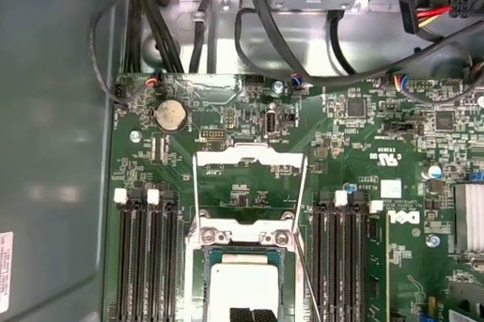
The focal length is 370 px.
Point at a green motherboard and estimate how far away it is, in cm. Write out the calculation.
Pixel: (236, 170)
Endpoints: (107, 224), (475, 233)
Size in the image = √((475 - 107)² + (233 - 224)²) = 368 px
Real size ≈ 23.1 cm
Distance from the camera = focal length × real size / size in the image = 370 × 23.1 / 368 = 23.2 cm
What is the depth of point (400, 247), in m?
0.238
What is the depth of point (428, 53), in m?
0.231
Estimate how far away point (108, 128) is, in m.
0.245
